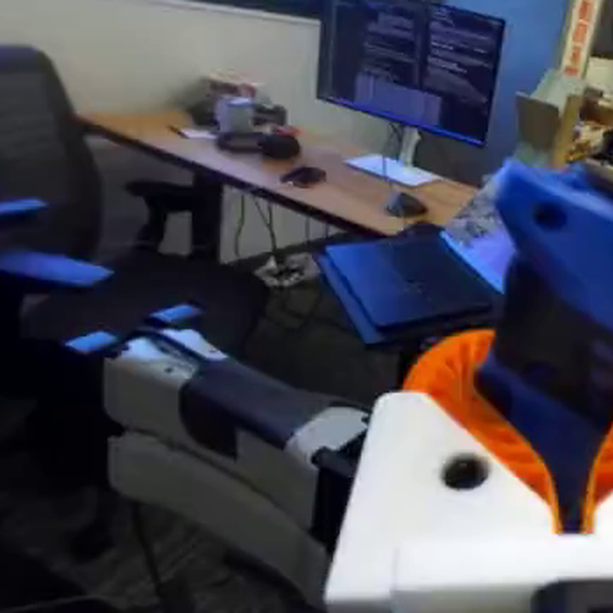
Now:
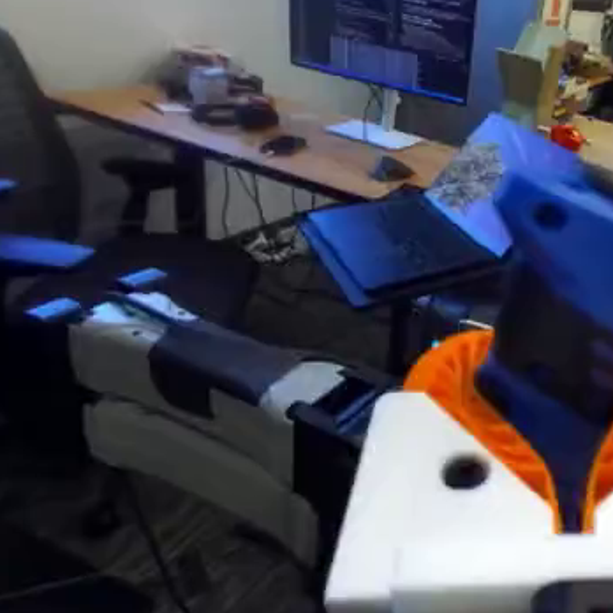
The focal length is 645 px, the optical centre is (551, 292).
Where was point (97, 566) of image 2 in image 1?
[85, 589]
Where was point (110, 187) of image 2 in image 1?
[129, 208]
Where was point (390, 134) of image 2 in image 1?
[408, 170]
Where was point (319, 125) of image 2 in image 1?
[339, 158]
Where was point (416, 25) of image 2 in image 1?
[441, 68]
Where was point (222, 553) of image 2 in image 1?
[211, 582]
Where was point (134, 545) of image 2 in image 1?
[120, 570]
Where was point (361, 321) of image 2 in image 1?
[369, 354]
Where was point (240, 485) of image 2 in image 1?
[258, 525]
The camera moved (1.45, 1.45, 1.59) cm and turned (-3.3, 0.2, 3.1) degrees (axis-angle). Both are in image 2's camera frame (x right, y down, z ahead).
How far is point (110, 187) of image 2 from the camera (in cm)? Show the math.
Same point in image 1: (129, 208)
Lens distortion: small
Corrected for the turn = (129, 208) rotated by (3.3, -0.2, -3.1) degrees = (117, 193)
Shift in x = 117 - 110 = 7 px, too small to triangulate
Depth by eye ≈ 207.7 cm
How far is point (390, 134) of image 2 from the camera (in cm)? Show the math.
Same point in image 1: (408, 170)
Lens distortion: small
Corrected for the turn = (408, 170) rotated by (3.3, -0.2, -3.1) degrees = (396, 139)
Shift in x = 396 - 390 = 6 px, too small to triangulate
Depth by eye ≈ 206.3 cm
